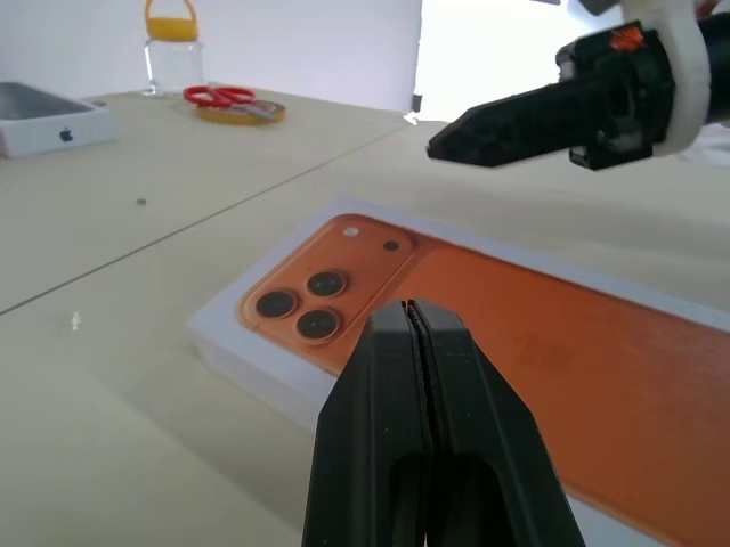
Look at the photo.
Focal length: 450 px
Prompt: Hey, which is nearer the camera, the spot at (530, 128) or the spot at (323, 310)?
Response: spot at (323, 310)

Prompt: Depth check: is the spot at (325, 333) in front of the spot at (446, 254) from the camera's point of view?
Response: yep

Prompt: What distance is there between the spot at (325, 333) and the spot at (699, 51), in centimeters? Digits only.
Response: 18.1

Prompt: What's the camera depth reading for the spot at (702, 113), in centimeters? Digits only.
Response: 18.0

Prompt: What distance is there between the spot at (323, 310) and the spot at (446, 254), in centimeters? Digits only.
Response: 5.9

Prompt: Find the depth of the spot at (699, 51). [centimeters] Digits only.
Response: 17.3

Prompt: Give me the range from the camera to the spot at (264, 315). [centimeters] Digits only.
Response: 16.9

